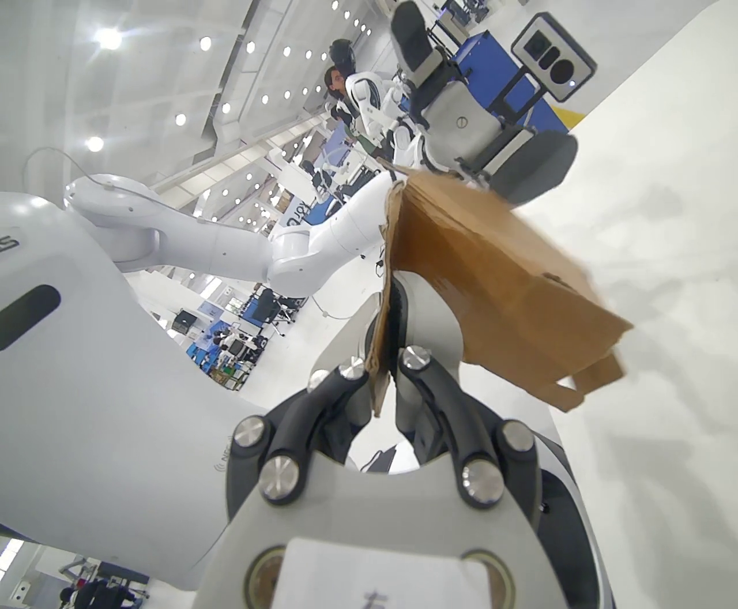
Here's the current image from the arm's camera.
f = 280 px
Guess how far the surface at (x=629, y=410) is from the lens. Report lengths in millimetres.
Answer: 242 millimetres.
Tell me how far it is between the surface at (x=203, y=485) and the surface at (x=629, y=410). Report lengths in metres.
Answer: 0.417 metres.
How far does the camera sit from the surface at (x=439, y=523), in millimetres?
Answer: 52 millimetres.
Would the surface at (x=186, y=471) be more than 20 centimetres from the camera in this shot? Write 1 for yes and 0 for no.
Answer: 1
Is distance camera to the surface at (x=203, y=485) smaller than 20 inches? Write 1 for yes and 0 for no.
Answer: 1
